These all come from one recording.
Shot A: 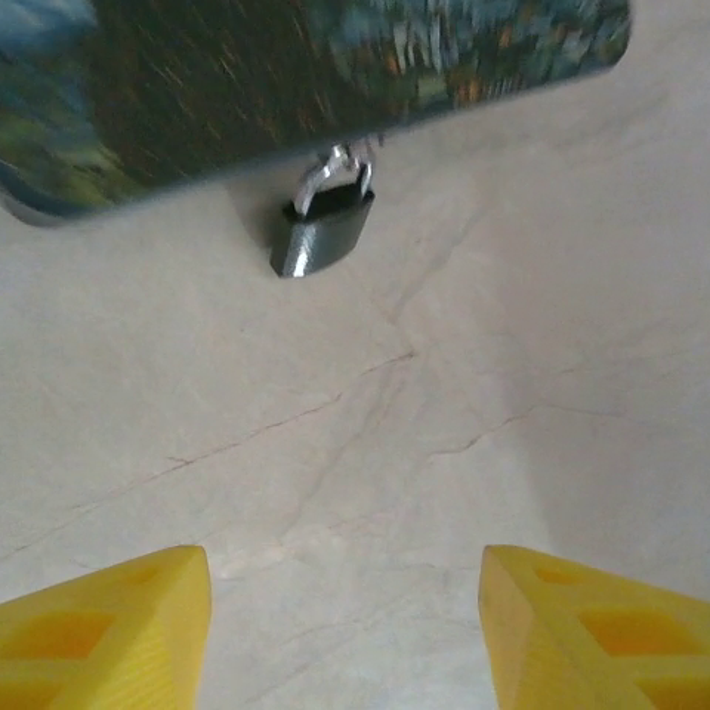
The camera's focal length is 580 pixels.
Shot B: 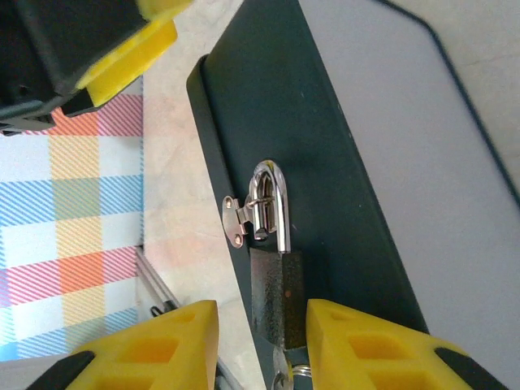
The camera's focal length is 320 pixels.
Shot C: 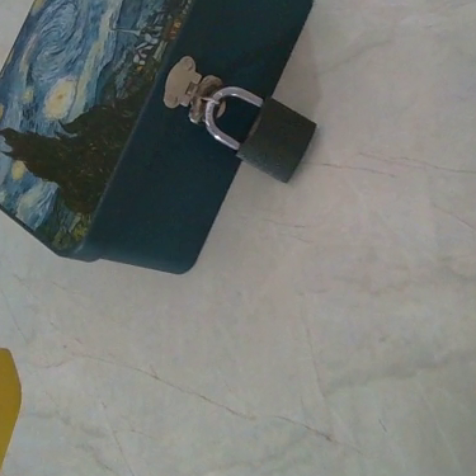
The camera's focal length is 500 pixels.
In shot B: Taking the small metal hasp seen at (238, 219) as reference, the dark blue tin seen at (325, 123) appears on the right side in the photo.
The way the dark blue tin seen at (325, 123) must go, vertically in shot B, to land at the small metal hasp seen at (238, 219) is down.
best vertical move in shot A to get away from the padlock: down
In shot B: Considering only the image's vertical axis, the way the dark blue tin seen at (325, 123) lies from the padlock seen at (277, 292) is up.
